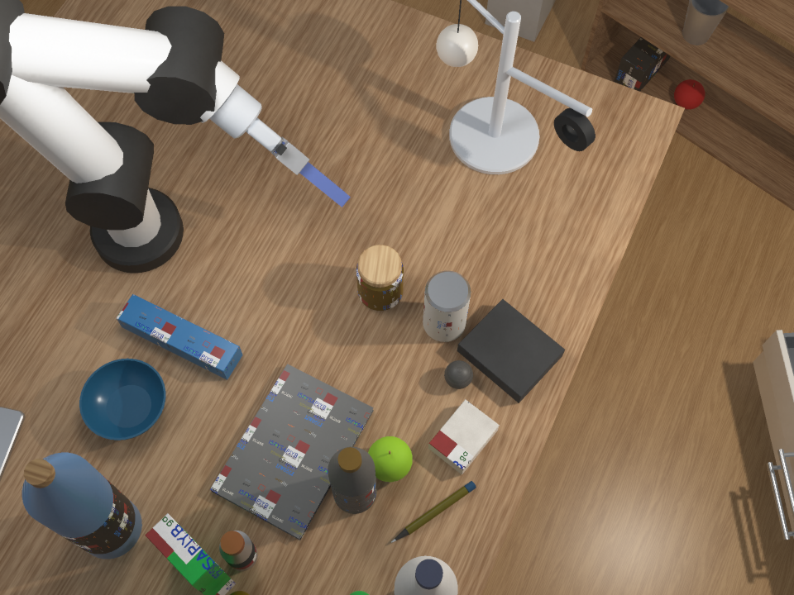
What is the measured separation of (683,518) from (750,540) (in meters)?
0.14

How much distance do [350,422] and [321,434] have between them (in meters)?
0.04

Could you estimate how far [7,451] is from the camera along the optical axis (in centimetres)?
140.4

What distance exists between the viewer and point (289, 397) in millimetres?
1439

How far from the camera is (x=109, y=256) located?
4.958ft

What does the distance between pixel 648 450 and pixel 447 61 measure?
992 millimetres

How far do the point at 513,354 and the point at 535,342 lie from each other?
40mm

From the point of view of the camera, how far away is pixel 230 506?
1.38 meters

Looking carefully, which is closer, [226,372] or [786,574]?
[226,372]

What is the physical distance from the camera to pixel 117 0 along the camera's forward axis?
1769 mm

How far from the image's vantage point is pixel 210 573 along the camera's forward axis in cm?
120.1

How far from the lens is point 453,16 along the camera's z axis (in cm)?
255.7

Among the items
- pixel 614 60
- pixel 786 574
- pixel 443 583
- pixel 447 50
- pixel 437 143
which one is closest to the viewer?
pixel 443 583

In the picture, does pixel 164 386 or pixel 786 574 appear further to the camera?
pixel 786 574

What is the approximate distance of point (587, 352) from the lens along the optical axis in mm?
2162

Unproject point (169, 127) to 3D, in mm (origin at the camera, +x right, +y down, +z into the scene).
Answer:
(-388, -289, 1653)

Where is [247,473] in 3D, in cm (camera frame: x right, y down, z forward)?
(-21.4, 25.2, 139.1)
